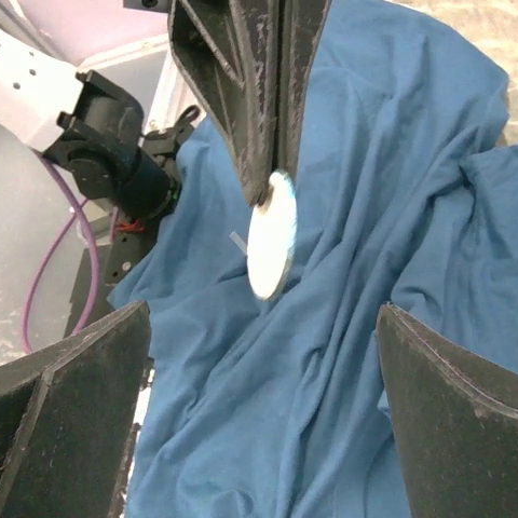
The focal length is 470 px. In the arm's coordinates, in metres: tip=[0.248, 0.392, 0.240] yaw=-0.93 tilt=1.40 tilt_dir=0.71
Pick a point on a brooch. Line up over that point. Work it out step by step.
Brooch: pixel (272, 237)
Spot straight below the gripper: (382, 428)
Offset right in the picture ~ 0.008 m, ignoring height (the point only appears left of the landing spot because of the viewpoint)
Offset up in the picture ~ 0.021 m
Picture right, in the arm's axes = (cos(yaw), sin(yaw)) = (cos(-0.93), sin(-0.93)) = (0.598, -0.802)
Picture up, in the arm's axes = (-sin(yaw), cos(yaw)) = (0.802, 0.598)
Move = offset right * picture right + offset up * picture up = 0.008 * (0.598, -0.802) + 0.021 * (0.802, 0.598) = (0.022, 0.006) m
Target = tip + move = (0.248, 0.392) + (0.022, 0.006) = (0.270, 0.398) m
Distance to move = sqrt(0.022**2 + 0.006**2) = 0.023 m
Already lined up (within 0.02 m)? 0.023 >= 0.02, so no
